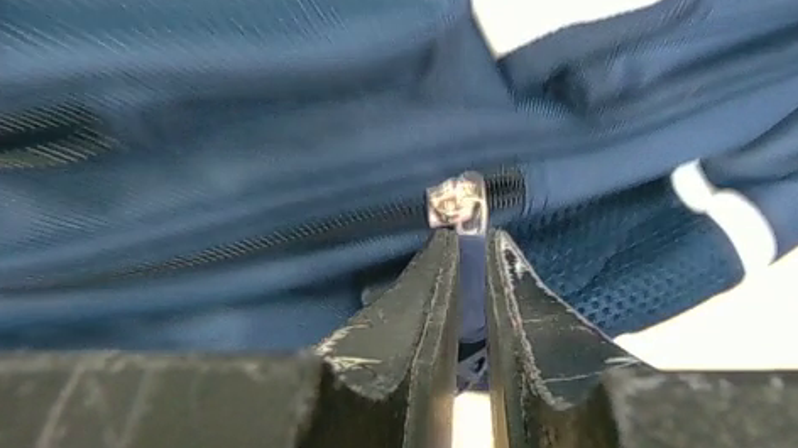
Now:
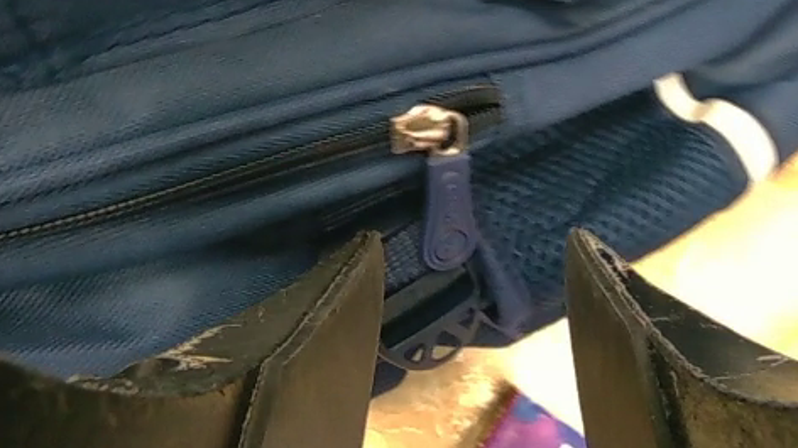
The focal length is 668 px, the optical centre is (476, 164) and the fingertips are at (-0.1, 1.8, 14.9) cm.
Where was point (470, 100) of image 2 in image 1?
[498, 182]
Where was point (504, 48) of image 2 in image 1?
[532, 139]
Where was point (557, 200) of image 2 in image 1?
[569, 272]
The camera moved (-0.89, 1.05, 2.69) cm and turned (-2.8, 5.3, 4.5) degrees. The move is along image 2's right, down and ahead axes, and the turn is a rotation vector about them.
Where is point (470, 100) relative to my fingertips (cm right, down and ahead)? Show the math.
Same point in image 1: (498, 182)
Lens distortion: small
Corrected for the turn = (498, 182) rotated by (2.8, -5.3, -4.5) degrees = (436, 150)
Disparity in y = 150 − 100 = 50 px
Pixels from centre = 150 − 164 = -14 px
Depth = (focal length × move down − pixels from centre × move ahead) / disparity = (668 × 1.05 − (-14) × 2.69) / 50 = (701.4 − (-37.66)) / 50 = 739.06 / 50 = 14.8 cm
Right of the camera = (x − centre x) × depth / focal length = (470 − 476) × 14.8 / 668 = -0.1 cm
Down from the camera = (y − centre y) × depth / focal length = (100 − 164) × 14.8 / 668 = -1.4 cm
From the fingertips = (right, down, depth) − fingertips = (-0.1, -1.4, 14.8) − (-0.1, 1.8, 14.9) = (0.0, -3.2, -0.1) cm
Would closing now pinch that exact spot? no
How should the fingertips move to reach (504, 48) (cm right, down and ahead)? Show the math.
Same point in image 1: (532, 139)
Lens distortion: small
Corrected for the turn = (532, 139) rotated by (2.8, -5.3, -4.5) degrees = (467, 104)
Disparity in y = 104 − 48 = 56 px
Pixels from centre = 104 − 164 = -60 px
Depth = (focal length × move down − pixels from centre × move ahead) / disparity = (668 × 1.05 − (-60) × 2.69) / 56 = (701.4 − (-161.4)) / 56 = 862.8 / 56 = 15.4 cm
Right of the camera = (x − centre x) × depth / focal length = (504 − 476) × 15.4 / 668 = 0.6 cm
Down from the camera = (y − centre y) × depth / focal length = (48 − 164) × 15.4 / 668 = -2.7 cm
From the fingertips = (right, down, depth) − fingertips = (0.6, -2.7, 15.4) − (-0.1, 1.8, 14.9) = (0.7, -4.5, 0.5) cm
Would closing now pinch that exact spot? no
